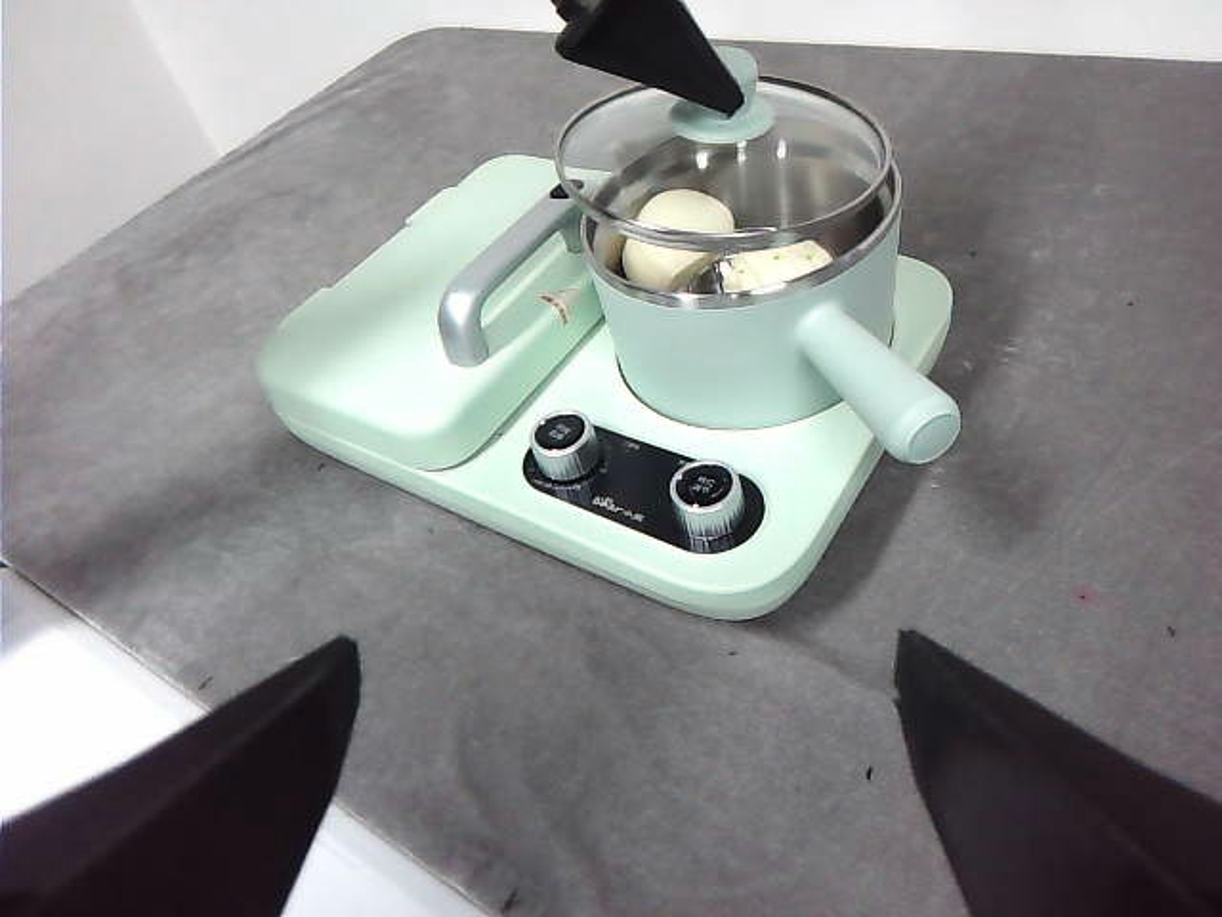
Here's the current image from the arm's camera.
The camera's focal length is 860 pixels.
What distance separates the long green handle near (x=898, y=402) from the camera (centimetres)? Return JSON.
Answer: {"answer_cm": 35.0}
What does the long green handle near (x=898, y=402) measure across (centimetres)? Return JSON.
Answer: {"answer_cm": 2.7}
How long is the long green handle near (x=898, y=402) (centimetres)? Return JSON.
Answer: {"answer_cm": 8.6}
